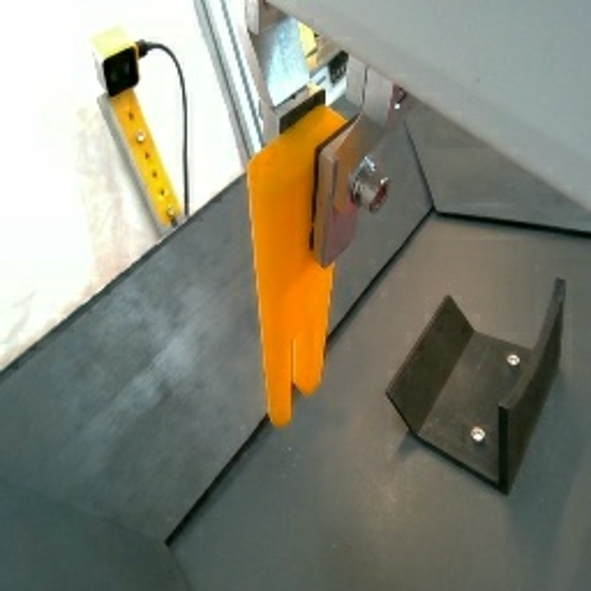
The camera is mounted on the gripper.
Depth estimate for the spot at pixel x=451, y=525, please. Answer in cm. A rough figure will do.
about 28 centimeters

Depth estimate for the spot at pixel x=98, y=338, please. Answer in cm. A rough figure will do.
about 39 centimeters

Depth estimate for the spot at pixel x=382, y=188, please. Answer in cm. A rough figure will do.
about 11 centimeters

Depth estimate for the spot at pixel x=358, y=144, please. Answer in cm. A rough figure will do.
about 11 centimeters

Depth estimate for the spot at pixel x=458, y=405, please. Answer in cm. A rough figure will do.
about 34 centimeters

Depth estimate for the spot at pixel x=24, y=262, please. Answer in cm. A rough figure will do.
about 46 centimeters

